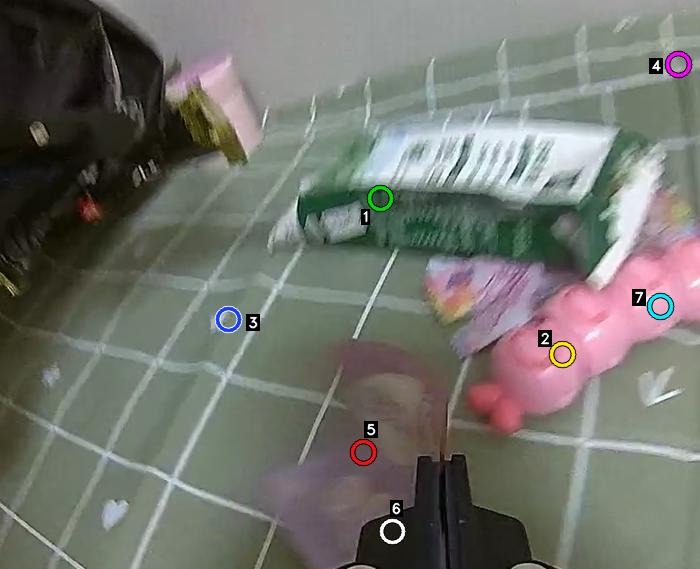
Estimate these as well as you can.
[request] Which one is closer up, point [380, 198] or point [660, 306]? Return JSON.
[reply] {"result": "point [660, 306]"}
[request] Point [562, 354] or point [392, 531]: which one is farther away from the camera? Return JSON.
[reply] {"result": "point [562, 354]"}
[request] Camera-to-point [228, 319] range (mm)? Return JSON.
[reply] {"result_mm": 239}
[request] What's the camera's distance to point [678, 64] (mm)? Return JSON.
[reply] {"result_mm": 197}
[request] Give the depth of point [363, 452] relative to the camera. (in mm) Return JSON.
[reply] {"result_mm": 172}
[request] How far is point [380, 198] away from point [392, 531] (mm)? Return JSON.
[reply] {"result_mm": 156}
